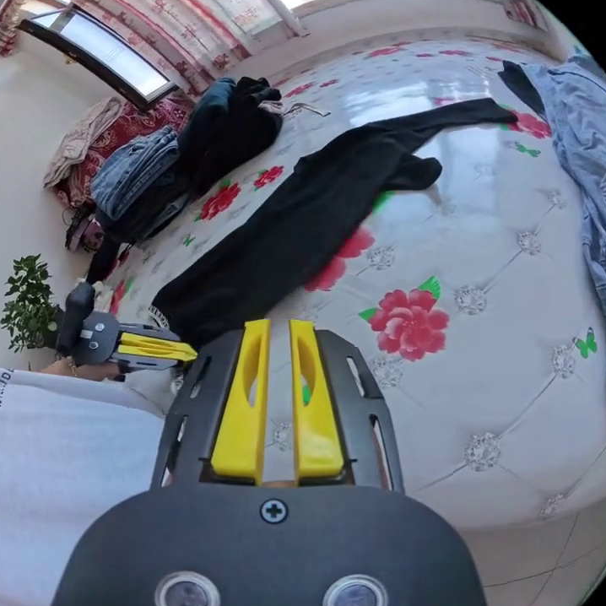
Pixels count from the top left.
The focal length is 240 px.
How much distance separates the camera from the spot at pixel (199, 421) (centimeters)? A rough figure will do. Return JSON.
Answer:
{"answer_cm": 6}
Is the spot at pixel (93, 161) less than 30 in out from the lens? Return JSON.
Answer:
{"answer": false}
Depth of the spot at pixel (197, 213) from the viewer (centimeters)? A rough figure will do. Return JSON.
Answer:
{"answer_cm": 71}
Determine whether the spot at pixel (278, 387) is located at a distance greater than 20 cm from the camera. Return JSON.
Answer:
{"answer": true}
